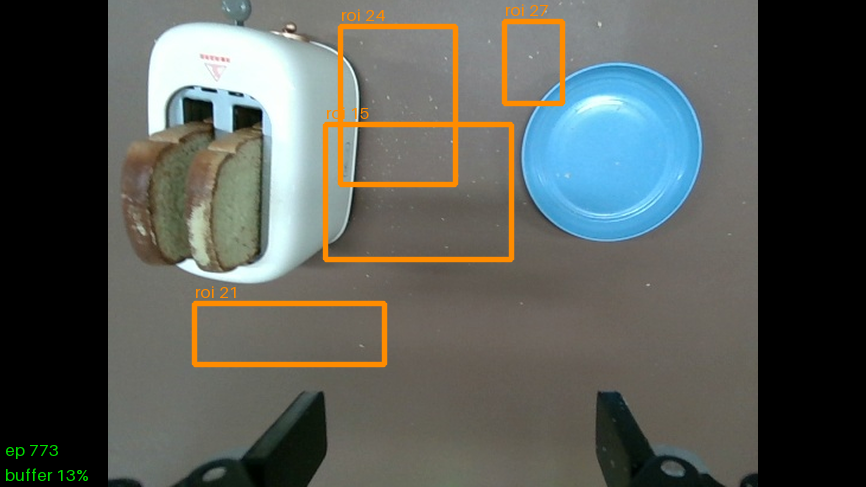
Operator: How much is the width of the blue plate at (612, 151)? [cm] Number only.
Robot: 19.9
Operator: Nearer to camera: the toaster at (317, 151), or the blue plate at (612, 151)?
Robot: toaster
